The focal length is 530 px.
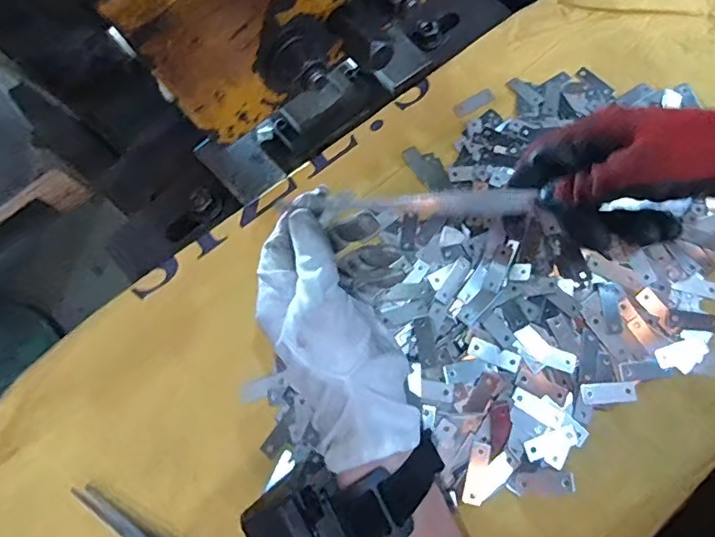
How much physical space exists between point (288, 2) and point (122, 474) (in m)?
0.311

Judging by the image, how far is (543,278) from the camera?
356 millimetres

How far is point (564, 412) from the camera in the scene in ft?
1.114

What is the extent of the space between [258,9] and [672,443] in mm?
338

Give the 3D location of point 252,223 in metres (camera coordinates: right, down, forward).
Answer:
(-0.075, -0.036, 0.407)

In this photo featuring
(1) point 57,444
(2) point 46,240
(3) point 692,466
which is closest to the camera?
(3) point 692,466

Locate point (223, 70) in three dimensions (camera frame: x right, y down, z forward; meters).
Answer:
(-0.056, -0.086, 0.229)

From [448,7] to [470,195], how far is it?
19.4cm

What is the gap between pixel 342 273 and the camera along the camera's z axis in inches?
13.34

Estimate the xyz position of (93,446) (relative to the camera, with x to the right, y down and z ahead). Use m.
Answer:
(-0.165, 0.111, 0.386)

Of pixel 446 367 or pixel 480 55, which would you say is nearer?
pixel 446 367

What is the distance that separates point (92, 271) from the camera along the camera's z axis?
1.213m

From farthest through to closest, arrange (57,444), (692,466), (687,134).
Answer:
1. (57,444)
2. (692,466)
3. (687,134)

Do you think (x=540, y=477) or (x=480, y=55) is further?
(x=480, y=55)

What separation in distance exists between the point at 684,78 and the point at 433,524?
381mm

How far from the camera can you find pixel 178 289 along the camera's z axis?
40.3 cm

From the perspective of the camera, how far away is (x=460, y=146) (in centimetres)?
40.3

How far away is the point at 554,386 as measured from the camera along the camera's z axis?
1.132 ft

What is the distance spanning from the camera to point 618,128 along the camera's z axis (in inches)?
10.18

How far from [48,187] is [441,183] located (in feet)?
3.378

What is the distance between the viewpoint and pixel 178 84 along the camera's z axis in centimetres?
22.0

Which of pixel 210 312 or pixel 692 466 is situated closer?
pixel 692 466

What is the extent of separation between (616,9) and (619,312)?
26.2 centimetres
